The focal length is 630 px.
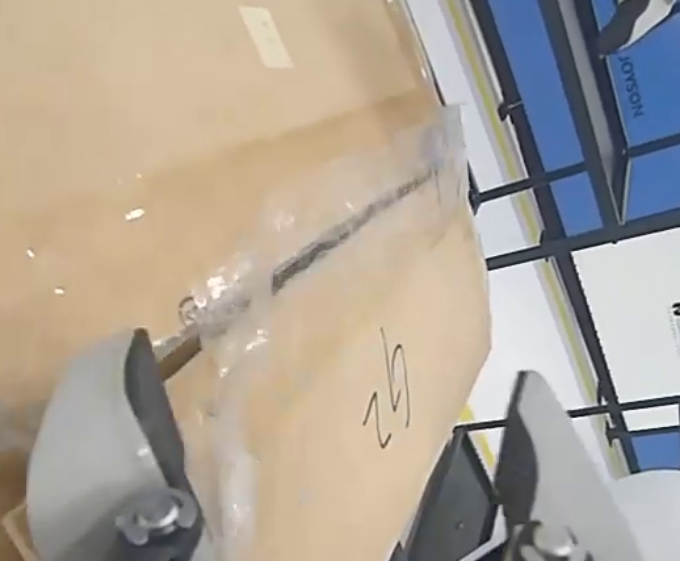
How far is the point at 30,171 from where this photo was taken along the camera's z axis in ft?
0.426

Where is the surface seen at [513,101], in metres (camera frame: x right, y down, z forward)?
(0.827, -0.840, 3.112)

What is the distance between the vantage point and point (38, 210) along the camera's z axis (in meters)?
0.128

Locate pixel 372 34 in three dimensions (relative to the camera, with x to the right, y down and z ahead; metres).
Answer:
(0.015, -0.110, 0.304)

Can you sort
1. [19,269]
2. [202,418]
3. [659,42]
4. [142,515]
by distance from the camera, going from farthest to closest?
[659,42]
[202,418]
[19,269]
[142,515]

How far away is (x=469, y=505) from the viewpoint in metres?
1.910

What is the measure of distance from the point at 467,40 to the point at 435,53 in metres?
0.445

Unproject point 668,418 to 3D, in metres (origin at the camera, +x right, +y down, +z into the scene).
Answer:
(1.925, 0.787, 3.499)

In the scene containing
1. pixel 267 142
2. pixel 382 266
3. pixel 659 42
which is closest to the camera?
pixel 267 142

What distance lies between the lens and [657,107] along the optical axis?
2914 mm

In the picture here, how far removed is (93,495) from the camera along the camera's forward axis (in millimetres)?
87

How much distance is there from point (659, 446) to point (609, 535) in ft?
13.920

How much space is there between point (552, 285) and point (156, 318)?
3481 millimetres

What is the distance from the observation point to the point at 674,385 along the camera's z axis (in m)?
3.585

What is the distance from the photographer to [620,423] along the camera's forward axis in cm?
391.7

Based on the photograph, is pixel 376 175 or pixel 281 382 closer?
pixel 281 382

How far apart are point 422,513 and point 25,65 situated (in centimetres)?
173.8

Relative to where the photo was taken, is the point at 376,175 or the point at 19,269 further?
the point at 376,175

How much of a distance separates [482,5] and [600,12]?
50.5 cm

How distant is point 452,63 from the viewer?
2779 millimetres

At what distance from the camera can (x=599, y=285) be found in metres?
3.450

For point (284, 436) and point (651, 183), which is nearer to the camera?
point (284, 436)

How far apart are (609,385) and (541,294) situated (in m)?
0.984
